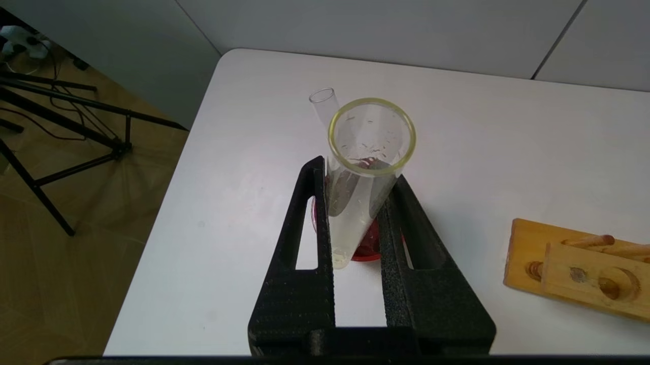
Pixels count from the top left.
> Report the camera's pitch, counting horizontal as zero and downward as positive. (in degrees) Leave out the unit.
69
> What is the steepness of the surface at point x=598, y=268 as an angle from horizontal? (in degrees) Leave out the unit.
4
